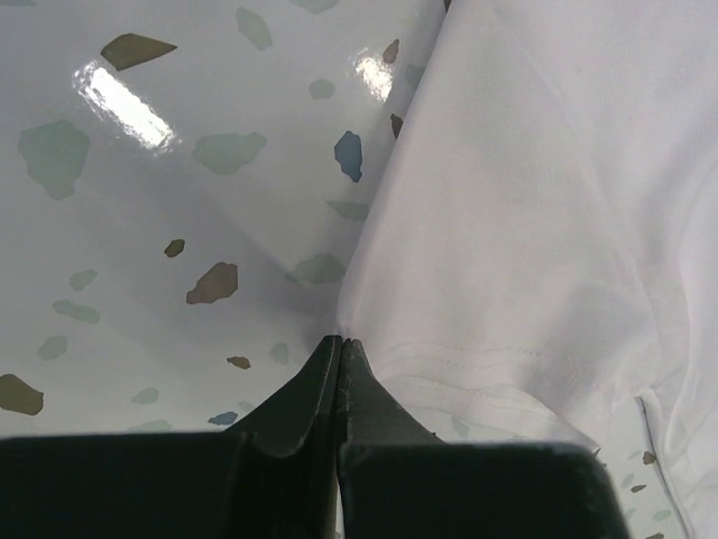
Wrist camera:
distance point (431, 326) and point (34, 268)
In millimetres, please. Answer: 137 mm.
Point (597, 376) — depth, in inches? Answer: 7.8 in.
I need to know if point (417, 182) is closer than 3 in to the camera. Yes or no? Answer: No.
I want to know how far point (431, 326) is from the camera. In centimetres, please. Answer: 17.3 cm.
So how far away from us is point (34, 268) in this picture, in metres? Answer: 0.134 m.
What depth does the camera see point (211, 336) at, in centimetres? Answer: 15.7 cm.
